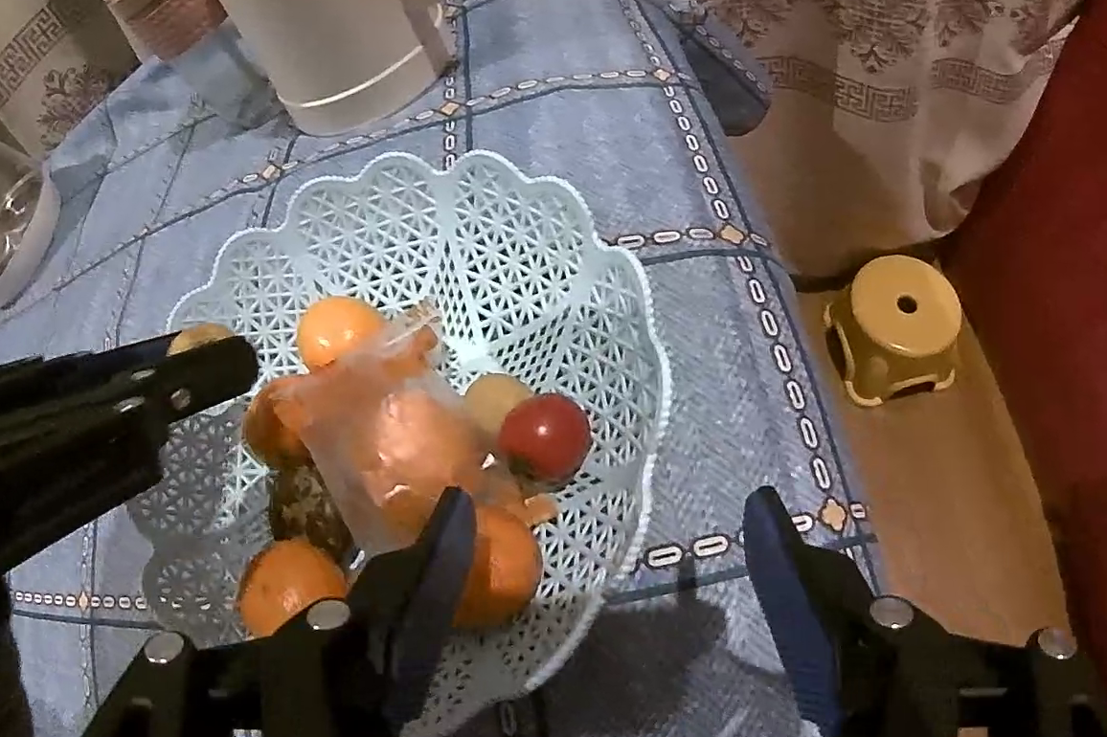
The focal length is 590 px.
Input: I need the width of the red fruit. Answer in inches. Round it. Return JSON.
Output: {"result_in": 1}
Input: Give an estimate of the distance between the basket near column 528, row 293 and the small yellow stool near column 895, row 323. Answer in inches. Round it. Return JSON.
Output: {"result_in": 31}
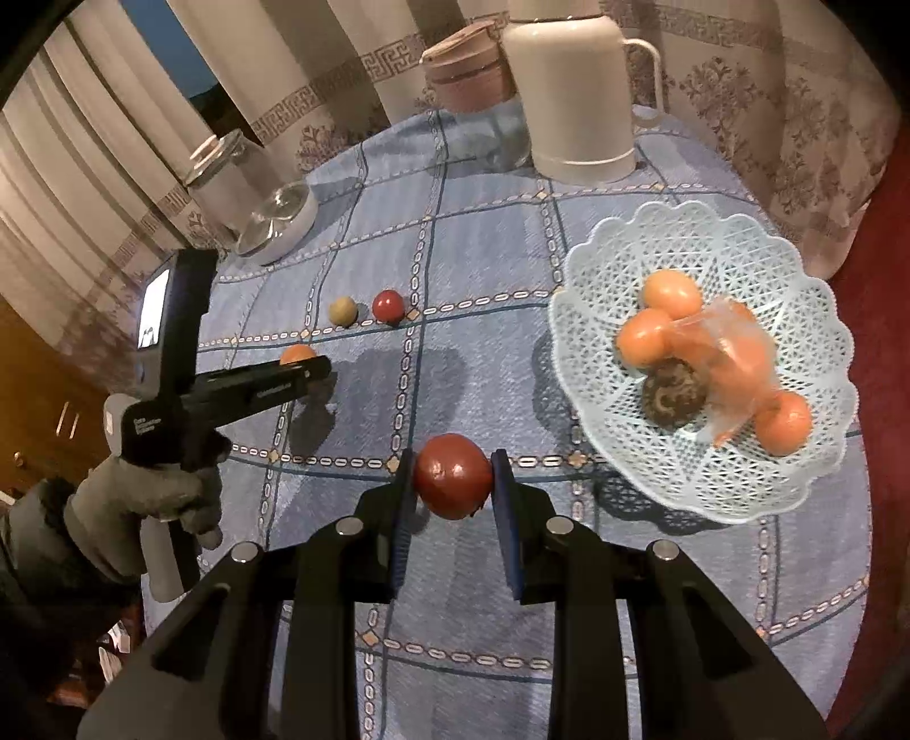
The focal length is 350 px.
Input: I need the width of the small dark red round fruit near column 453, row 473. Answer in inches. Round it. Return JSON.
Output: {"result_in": 1}
